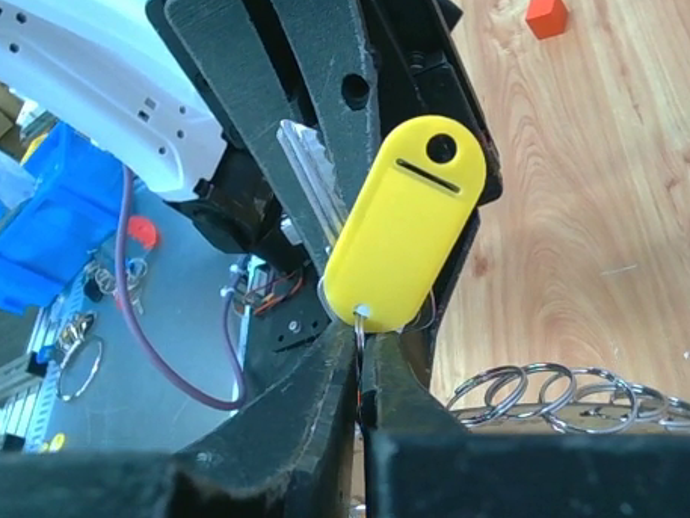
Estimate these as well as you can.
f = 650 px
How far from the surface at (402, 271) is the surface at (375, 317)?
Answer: 1.3 cm
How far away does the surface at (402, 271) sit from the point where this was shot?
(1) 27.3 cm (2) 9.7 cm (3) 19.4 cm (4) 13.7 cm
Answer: 4
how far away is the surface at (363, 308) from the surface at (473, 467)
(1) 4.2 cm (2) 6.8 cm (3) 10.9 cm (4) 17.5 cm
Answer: 3
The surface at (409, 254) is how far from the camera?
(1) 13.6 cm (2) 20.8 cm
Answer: 1
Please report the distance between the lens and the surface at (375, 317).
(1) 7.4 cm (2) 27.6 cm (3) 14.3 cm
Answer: 3
